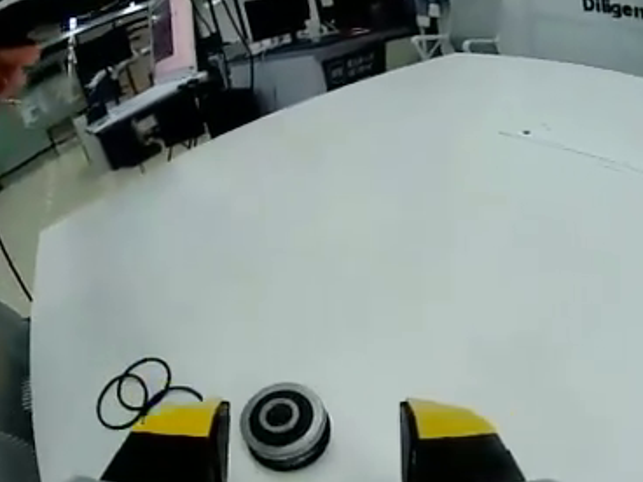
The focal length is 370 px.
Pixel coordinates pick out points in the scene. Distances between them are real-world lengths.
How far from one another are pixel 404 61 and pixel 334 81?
0.587 meters

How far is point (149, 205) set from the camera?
0.458 metres

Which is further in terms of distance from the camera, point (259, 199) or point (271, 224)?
point (259, 199)

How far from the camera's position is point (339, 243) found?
297mm

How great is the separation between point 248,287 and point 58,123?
577.6cm

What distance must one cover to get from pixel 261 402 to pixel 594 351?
7.15 inches

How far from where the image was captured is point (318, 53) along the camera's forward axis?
1.950 m

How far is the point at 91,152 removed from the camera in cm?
342.9

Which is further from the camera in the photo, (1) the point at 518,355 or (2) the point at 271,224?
(2) the point at 271,224

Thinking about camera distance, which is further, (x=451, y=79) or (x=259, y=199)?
(x=451, y=79)

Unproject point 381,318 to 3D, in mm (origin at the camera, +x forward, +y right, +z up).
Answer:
(222, 37, -48)

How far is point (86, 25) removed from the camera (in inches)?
158.62

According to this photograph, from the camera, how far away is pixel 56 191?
11.119ft

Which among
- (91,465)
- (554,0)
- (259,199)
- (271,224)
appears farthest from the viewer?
(554,0)

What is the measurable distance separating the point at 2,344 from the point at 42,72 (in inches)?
229.35

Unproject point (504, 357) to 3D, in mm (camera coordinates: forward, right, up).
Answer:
(176, 99, -63)

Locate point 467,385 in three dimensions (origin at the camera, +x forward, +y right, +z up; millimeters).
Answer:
(169, 75, -74)

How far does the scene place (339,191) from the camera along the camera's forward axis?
37.0cm

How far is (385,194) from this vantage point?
0.345m

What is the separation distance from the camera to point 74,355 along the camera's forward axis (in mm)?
241

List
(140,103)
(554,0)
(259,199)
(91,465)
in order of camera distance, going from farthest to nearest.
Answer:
(554,0) > (140,103) > (259,199) > (91,465)

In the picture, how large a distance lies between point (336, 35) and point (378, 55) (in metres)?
0.312

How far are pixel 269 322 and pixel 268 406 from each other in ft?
0.262
